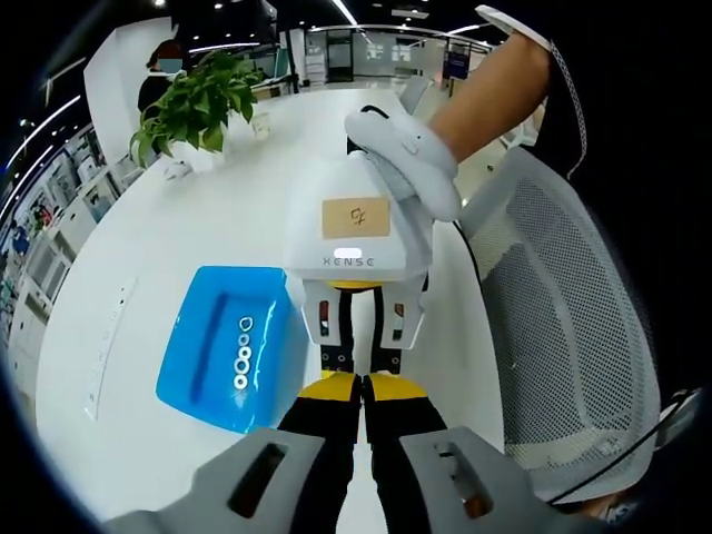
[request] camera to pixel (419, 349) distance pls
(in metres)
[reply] 0.232 metres
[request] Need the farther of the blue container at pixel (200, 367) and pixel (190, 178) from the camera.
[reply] pixel (190, 178)
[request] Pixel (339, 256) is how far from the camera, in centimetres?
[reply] 8.5 centimetres
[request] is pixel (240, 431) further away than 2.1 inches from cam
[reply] yes
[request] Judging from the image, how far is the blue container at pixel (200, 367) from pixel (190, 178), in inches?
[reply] 22.6 inches
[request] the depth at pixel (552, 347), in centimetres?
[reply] 18.4 centimetres
